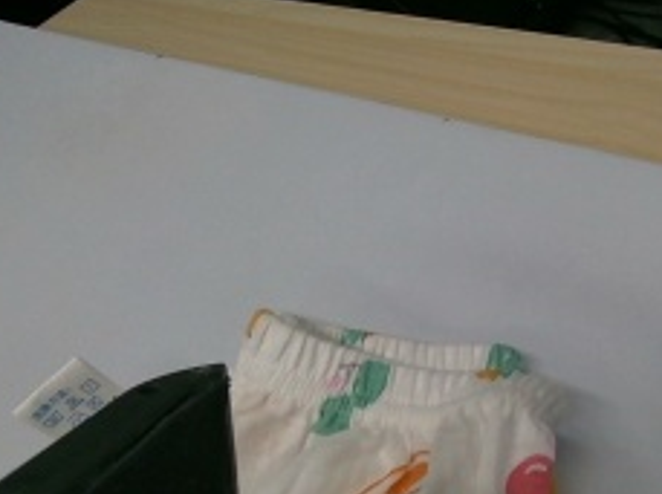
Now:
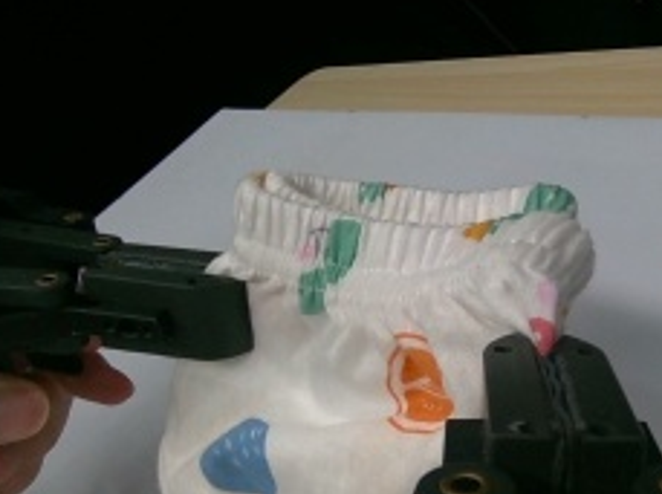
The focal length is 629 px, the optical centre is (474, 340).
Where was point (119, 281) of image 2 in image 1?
moved
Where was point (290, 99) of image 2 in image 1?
[73, 17]
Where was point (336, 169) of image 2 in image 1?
[139, 137]
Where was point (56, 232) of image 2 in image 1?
moved
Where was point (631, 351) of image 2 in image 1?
hidden
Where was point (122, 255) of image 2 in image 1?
moved
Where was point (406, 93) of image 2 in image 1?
[232, 35]
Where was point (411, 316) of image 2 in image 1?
moved
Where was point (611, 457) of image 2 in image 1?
on the gripper
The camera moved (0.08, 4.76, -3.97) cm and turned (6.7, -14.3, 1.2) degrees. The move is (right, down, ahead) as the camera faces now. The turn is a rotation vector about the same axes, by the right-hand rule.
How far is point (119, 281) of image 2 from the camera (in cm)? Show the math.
Match in image 1: it moved, so can't triangulate
Depth ≈ 16.1 cm
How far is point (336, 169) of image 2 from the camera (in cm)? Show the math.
Match in image 1: (139, 137)
Lens distortion: small
Without the rotation = (139, 137) rotated by (-6.7, 14.3, -1.2) degrees = (324, 235)
Disparity in y = 235 - 169 = 66 px
Pixels from centre = 235 - 340 = -105 px
Depth = (focal length × move down - pixels from centre × move ahead) / disparity = (629 × 4.76 - (-105) × (-3.97)) / 66 = (2994.04 - 416.85) / 66 = 2577.19 / 66 = 39.0 cm
